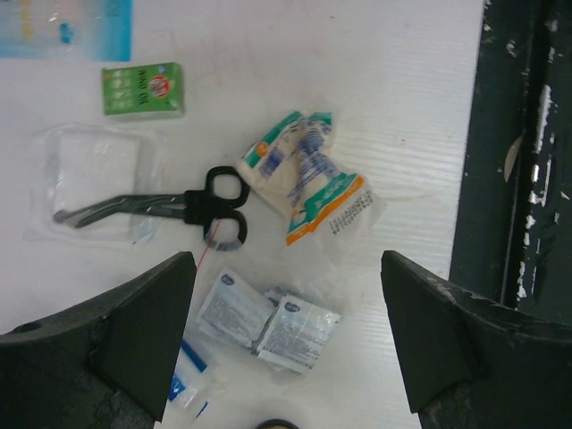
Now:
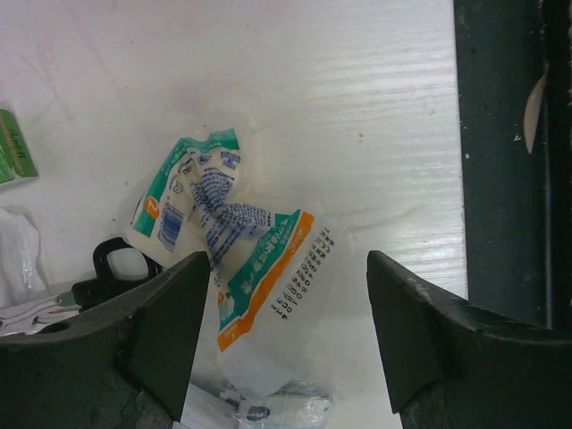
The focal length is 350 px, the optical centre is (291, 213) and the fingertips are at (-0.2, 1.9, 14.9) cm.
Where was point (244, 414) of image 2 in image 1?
[283, 304]
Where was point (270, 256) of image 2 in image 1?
[336, 192]
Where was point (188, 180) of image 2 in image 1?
[293, 136]
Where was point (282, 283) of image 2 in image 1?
[338, 211]
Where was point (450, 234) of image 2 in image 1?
[447, 221]
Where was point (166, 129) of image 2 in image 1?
[281, 106]
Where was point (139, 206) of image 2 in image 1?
[252, 147]
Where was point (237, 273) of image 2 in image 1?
[314, 194]
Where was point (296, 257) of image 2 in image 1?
[349, 199]
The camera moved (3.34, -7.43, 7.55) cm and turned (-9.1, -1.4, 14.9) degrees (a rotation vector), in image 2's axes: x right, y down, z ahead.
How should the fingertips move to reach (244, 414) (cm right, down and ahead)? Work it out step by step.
In image 1: (283, 304)
Lens distortion: small
Corrected for the turn = (283, 304) rotated by (9.1, 1.4, -14.9) degrees = (308, 245)
Shift in y = 245 - 414 = -169 px
Pixels from centre = 245 - 213 = 32 px
Depth = (focal length * move down - pixels from centre * move ahead) / shift = (350 * (-7.43) - 32 * 7.55) / (-169) = (-2600.5 - 241.6) / (-169) = -2842.1 / (-169) = 16.8 cm
Right of the camera = (x - centre x) * depth / focal length = (244 - 291) * 16.8 / 350 = -2.3 cm
Down from the camera = (y - centre y) * depth / focal length = (414 - 213) * 16.8 / 350 = 9.6 cm
Offset = (right, down, depth) - fingertips = (-2.3, 9.6, 16.8) - (-0.2, 1.9, 14.9) = (-2.1, 7.7, 1.9) cm
Between the fingers? no
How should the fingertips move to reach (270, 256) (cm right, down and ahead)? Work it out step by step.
In image 1: (336, 192)
Lens distortion: small
Corrected for the turn = (336, 192) rotated by (9.1, 1.4, -14.9) degrees = (331, 123)
Shift in y = 123 - 256 = -133 px
Pixels from centre = 123 - 213 = -90 px
Depth = (focal length * move down - pixels from centre * move ahead) / shift = (350 * (-7.43) - (-90) * 7.55) / (-133) = (-2600.5 - (-679.5)) / (-133) = -1921 / (-133) = 14.4 cm
Right of the camera = (x - centre x) * depth / focal length = (270 - 291) * 14.4 / 350 = -0.9 cm
Down from the camera = (y - centre y) * depth / focal length = (256 - 213) * 14.4 / 350 = 1.8 cm
Offset = (right, down, depth) - fingertips = (-0.9, 1.8, 14.4) - (-0.2, 1.9, 14.9) = (-0.7, -0.1, -0.5) cm
Between the fingers? yes
